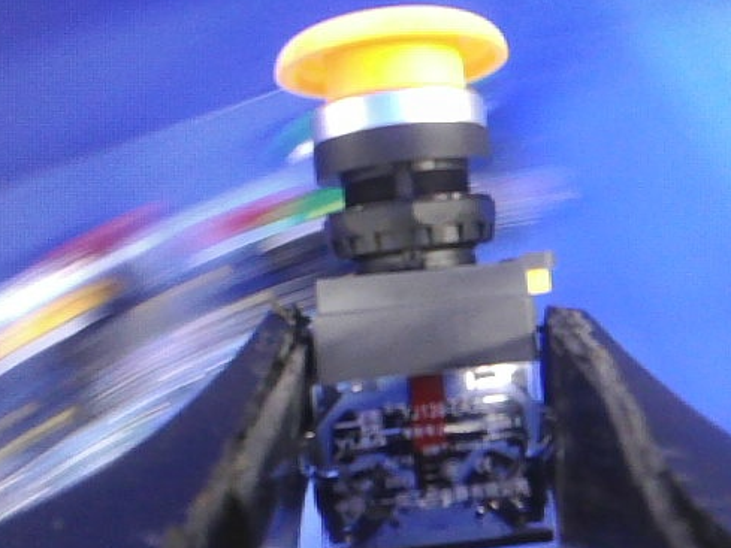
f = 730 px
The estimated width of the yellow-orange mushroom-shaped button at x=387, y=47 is 11 millimetres.
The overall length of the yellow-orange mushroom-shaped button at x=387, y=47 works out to 35 millimetres.
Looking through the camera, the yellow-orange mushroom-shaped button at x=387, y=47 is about 108 millimetres away.
